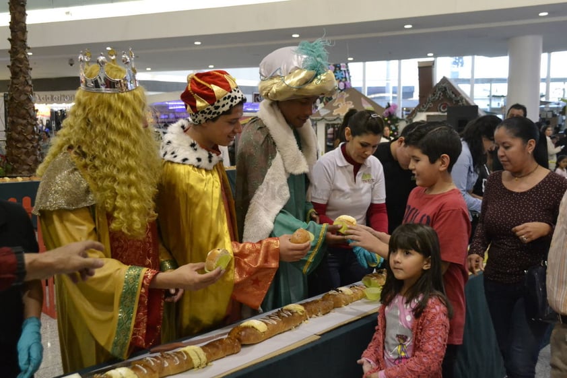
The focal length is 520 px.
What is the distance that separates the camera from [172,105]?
50.1 ft

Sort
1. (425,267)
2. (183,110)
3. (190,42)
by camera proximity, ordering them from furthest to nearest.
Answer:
(183,110), (190,42), (425,267)

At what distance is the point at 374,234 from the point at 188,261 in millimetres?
847

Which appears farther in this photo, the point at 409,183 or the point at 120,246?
the point at 409,183

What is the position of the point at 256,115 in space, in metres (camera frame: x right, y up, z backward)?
(-0.12, 0.34, -2.40)

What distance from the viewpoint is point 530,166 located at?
239 centimetres

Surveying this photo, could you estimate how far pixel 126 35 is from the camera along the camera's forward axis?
9.36 metres

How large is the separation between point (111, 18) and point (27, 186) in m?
4.03

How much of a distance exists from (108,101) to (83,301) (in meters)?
0.67

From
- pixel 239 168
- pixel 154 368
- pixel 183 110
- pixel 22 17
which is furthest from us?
pixel 183 110

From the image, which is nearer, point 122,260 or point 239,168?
point 122,260

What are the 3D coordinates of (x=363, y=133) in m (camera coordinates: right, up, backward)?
(0.42, 0.29, -2.76)

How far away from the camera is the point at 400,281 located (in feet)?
6.50

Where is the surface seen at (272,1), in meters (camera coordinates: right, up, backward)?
(-0.18, 3.04, -8.49)

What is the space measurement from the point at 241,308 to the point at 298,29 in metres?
7.12

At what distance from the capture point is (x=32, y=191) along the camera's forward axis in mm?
6691

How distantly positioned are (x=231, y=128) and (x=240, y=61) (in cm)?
1061

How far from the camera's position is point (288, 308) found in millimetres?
2160

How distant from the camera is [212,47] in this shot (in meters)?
10.2

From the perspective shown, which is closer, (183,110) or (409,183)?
(409,183)

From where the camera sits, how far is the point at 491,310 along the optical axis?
2512 mm

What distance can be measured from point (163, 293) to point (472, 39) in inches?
361

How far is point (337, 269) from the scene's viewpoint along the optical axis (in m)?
2.80
